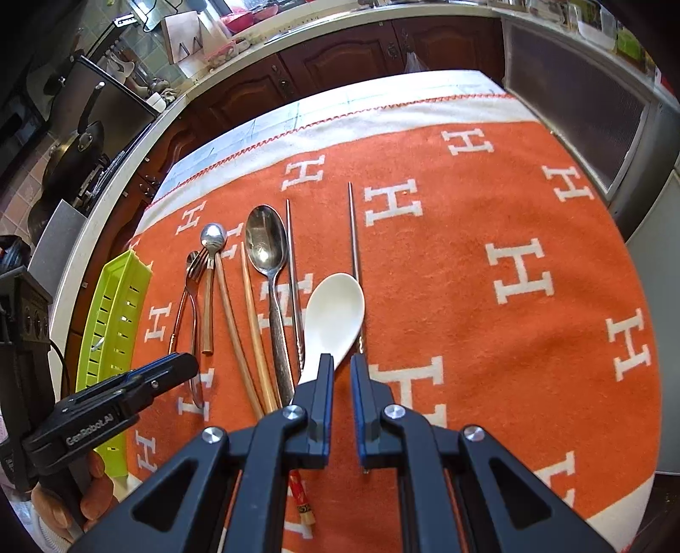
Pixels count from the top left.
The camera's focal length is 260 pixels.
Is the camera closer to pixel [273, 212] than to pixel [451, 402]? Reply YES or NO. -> NO
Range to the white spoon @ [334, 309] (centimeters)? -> approximately 16 centimetres
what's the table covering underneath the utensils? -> The utensils are lying on an orange cloth with a white H pattern.
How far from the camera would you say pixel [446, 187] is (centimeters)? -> approximately 19 centimetres
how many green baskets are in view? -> There is one green basket, at the left side of the table.
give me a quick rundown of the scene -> This is a kitchen with a patterned cloth-covered table in front of the gripper, holding spoons, chopsticks and other utensils, with a slotted plastic basket off to the left. A second gripper marked GenRobot.AI is held by a hand at the lower left. Behind the table are dark wooden cabinets, a counter and a stove area with a pan.
